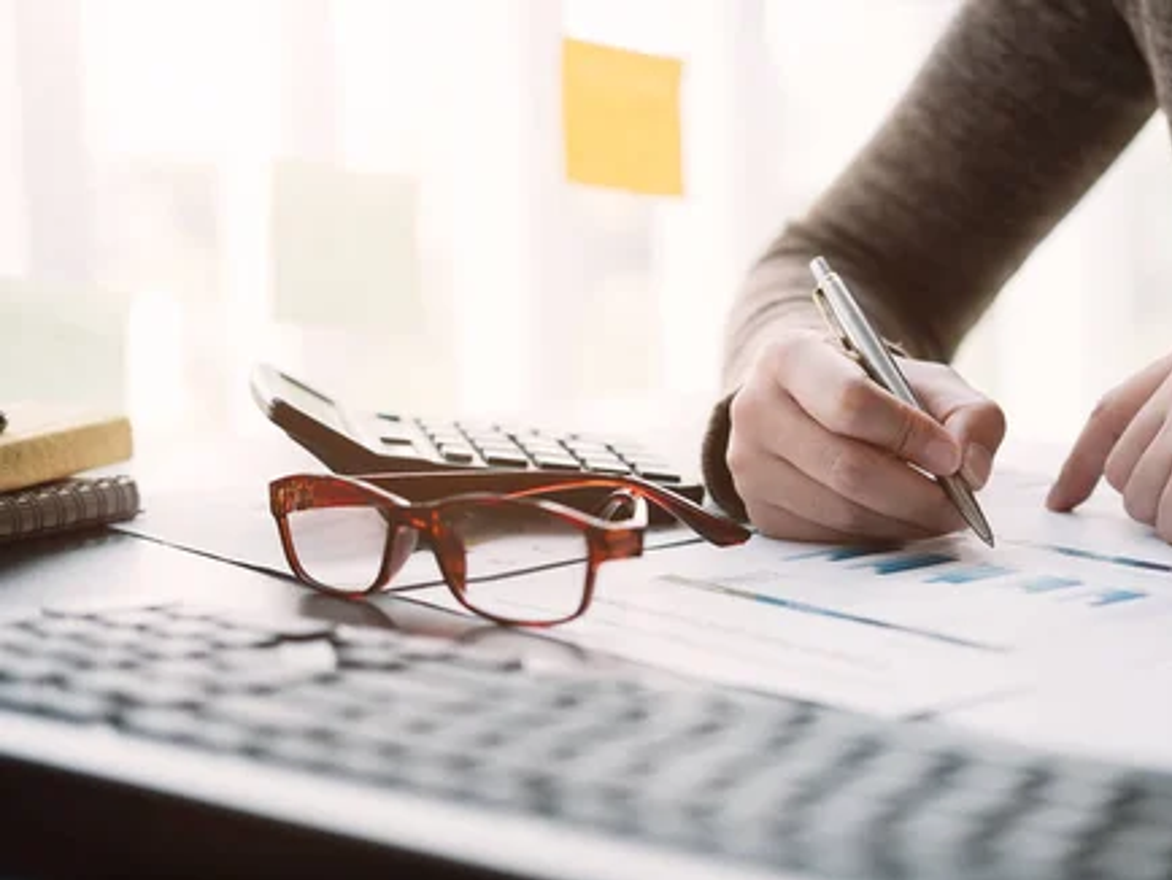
What would you say the width of the silver pen at x=884, y=373 is? Use a full sentence.
Answer:
Width-wise, the silver pen at x=884, y=373 comes in at 1.1 cm.
How far does the silver pen at x=884, y=373 extend at its longest? Use a full sentence.
Answer:
The estimate for the length of the silver pen at x=884, y=373 is 13.7 cm.
Please, the length of the calculator at x=452, y=441? Use a full sentence.
Answer:
The true length of the calculator at x=452, y=441, not its pixel size, is 18.7 cm.
What's the real length of the eyeglasses at x=476, y=538, longest dimension? Use a full sentence.
Answer:
Taking its longest dimension, the eyeglasses at x=476, y=538 measures about 16.6 cm.
Distance between the eyeglasses at x=476, y=538 and the calculator at x=452, y=441 please
Use a full sentence.
Answer:
The distance from the eyeglasses at x=476, y=538 to the calculator at x=452, y=441 is 12.6 cm.
